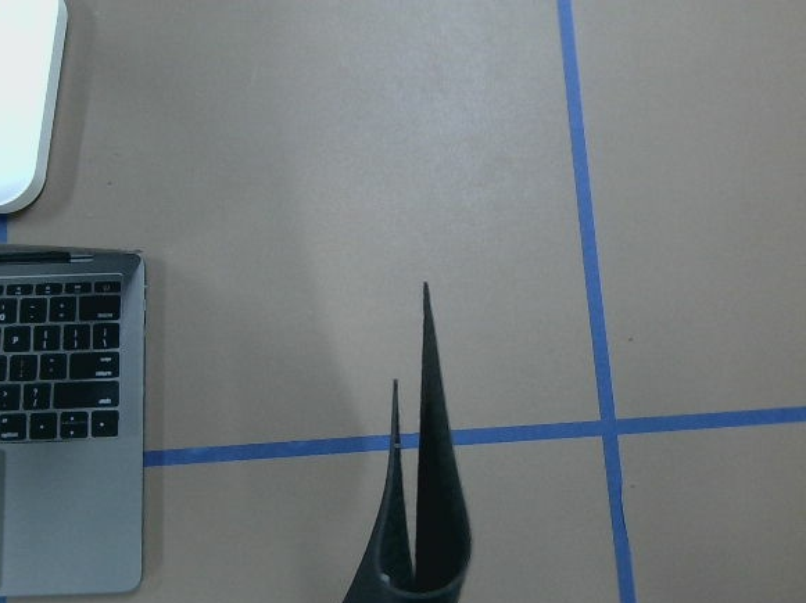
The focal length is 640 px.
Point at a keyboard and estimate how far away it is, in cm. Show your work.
Position in the image: (18, 359)
Edges: (17, 283), (21, 441)
Size in pixels = √((21 - 17)² + (441 - 283)²) = 158 px
True size ≈ 10.0 cm
Distance = focal length × true size / size in pixels = 640 × 10.0 / 158 = 40.5 cm
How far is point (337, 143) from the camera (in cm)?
43.6
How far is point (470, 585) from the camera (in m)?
0.399
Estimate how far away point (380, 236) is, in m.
0.428
